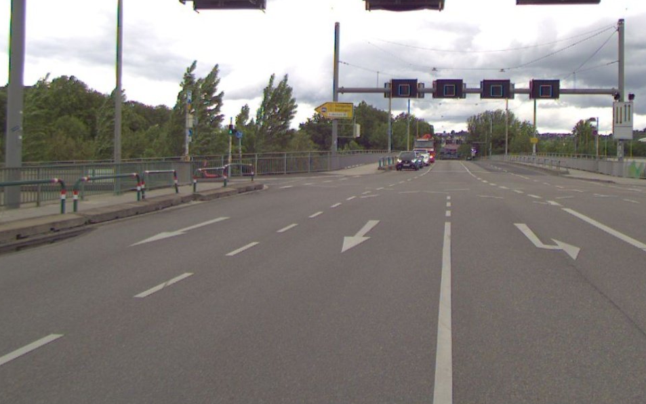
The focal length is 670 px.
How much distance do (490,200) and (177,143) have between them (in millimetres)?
32809

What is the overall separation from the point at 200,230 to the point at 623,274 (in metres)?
7.64

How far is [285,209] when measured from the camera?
1740cm

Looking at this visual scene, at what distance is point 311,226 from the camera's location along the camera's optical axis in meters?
13.5

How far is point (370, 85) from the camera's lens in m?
47.0

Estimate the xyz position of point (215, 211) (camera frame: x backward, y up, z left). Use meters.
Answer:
(-16.67, -0.22, 2.67)

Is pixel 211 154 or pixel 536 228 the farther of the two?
pixel 211 154

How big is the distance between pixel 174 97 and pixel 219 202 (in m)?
32.4

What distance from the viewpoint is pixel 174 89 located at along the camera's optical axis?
49.7m

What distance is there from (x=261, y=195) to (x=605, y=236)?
40.6ft

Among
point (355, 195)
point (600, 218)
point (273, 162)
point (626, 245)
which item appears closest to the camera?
point (626, 245)

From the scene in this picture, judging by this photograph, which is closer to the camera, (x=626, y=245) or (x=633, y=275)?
(x=633, y=275)

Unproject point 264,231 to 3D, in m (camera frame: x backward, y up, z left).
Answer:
(-12.88, -0.52, 1.11)

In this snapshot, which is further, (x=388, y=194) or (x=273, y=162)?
(x=273, y=162)

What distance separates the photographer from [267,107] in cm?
4276

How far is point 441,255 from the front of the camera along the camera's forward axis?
9.78m

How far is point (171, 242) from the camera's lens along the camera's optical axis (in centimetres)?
1134

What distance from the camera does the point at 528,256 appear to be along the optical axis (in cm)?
972

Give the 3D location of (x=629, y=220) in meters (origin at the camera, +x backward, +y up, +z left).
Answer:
(-15.15, -0.40, -6.96)

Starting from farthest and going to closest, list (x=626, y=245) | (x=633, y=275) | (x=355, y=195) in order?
(x=355, y=195) → (x=626, y=245) → (x=633, y=275)

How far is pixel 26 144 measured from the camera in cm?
5217

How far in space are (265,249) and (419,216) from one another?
5731 millimetres

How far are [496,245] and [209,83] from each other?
34731 millimetres
